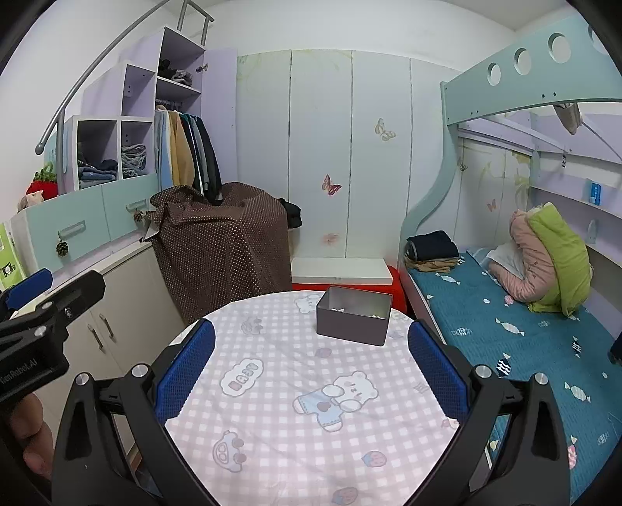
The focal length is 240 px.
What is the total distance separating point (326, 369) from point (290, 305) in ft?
0.73

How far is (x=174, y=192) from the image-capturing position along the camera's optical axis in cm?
101.9

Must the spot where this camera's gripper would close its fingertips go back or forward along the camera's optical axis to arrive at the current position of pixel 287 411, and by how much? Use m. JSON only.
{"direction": "forward", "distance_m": 0.176}

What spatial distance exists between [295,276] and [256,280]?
532mm

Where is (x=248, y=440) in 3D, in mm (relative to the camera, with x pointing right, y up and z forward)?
(-86, -260, 251)

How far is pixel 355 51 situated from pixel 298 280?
1561 millimetres

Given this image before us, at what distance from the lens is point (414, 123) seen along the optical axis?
4.237 ft

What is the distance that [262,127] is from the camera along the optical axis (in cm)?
139.8

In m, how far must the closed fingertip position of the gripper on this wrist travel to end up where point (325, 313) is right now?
0.34

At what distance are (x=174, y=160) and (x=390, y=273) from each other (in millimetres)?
1387

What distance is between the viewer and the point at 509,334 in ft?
2.40

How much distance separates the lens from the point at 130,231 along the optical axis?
0.84 metres

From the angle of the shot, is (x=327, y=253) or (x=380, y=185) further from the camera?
(x=327, y=253)

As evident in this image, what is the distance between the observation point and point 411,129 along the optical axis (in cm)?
130.8

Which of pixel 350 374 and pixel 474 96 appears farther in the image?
pixel 474 96

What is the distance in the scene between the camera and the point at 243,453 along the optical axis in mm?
230

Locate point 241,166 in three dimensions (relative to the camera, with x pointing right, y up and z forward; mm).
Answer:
(-465, 586, 1498)

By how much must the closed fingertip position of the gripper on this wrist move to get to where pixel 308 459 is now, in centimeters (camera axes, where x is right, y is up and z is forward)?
(-0.3, -23.1, 9.8)

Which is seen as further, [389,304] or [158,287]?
[158,287]

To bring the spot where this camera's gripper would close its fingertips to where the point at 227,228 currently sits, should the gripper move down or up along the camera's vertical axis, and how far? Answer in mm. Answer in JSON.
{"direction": "up", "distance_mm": 129}

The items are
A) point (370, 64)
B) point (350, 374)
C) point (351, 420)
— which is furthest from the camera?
point (370, 64)

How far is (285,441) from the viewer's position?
0.837 feet

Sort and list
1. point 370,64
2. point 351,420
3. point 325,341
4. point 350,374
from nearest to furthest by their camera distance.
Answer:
point 351,420
point 350,374
point 325,341
point 370,64

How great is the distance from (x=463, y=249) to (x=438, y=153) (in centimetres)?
73.1

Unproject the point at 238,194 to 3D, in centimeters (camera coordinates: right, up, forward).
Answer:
(-42.2, 34.7, 133.2)

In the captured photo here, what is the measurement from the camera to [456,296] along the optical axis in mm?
1063

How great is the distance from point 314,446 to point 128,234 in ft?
3.47
